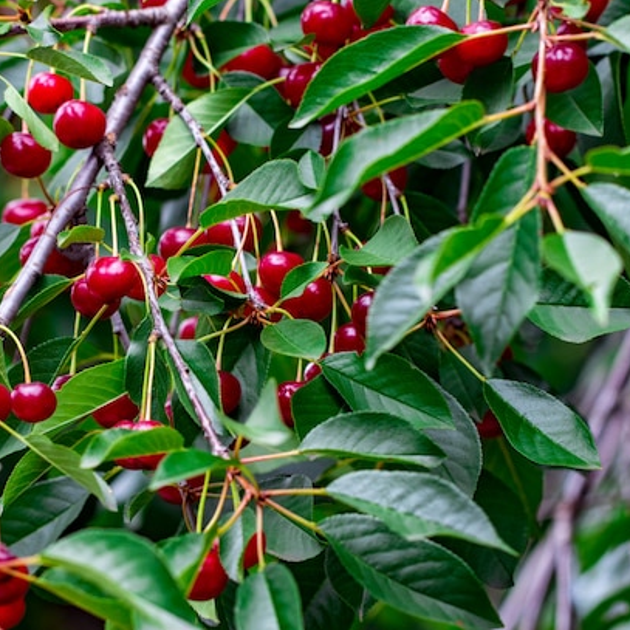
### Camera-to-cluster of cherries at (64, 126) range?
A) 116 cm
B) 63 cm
B)

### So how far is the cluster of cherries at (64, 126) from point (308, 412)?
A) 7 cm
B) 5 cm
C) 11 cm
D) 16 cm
D)

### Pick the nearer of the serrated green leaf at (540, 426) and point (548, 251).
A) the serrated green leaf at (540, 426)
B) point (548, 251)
B)

